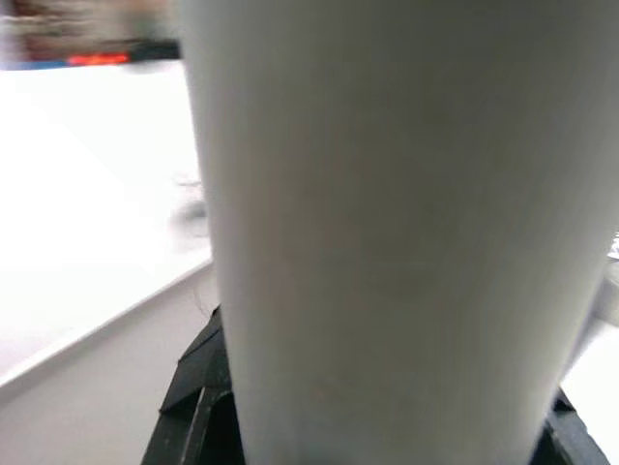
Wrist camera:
1. How far back from the lens is the spot at <221, 381>?
6.5 centimeters.
2. Tell me the distance between the camera and the spot at <533, 26>.
3.3 centimeters.
3. Need depth of the spot at <391, 412> from the camera.
5.1 centimeters.
4. what's the real distance the spot at <276, 58> to the spot at <533, 26>
2.3 centimeters.
5. How far is the spot at <386, 168> from where the picture was taken?
3.8 centimeters.
6. Estimate the camera's range to the spot at <276, 58>.
3.8 centimeters.
7. I want to know how far the spot at <380, 367> is from the camera.
4.7 centimeters.
